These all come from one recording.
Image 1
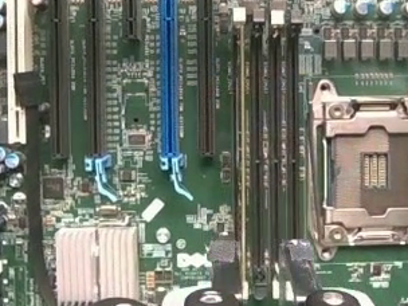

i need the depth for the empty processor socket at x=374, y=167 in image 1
Estimated at 303 mm.
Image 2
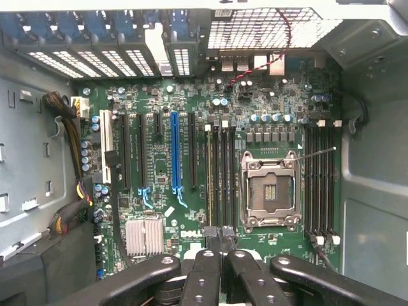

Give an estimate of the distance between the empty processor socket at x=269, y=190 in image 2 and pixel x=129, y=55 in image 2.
Looks like 221 mm.
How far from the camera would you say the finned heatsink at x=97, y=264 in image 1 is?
Looks like 307 mm.
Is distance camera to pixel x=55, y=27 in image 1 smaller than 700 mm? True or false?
true
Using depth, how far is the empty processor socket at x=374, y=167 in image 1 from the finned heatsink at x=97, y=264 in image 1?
Roughly 167 mm.
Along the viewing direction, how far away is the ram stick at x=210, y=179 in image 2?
The ram stick at x=210, y=179 in image 2 sits about 313 mm away.
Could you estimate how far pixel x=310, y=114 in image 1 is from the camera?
About 296 mm.
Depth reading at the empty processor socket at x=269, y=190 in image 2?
316 mm or so.
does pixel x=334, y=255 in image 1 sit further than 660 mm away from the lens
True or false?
false
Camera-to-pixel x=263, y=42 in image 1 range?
Depth: 294 mm.
